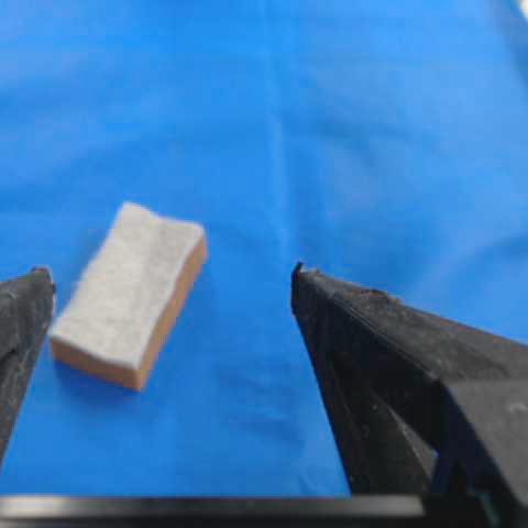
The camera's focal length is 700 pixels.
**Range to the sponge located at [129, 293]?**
406 mm

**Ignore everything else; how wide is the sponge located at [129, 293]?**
62 mm

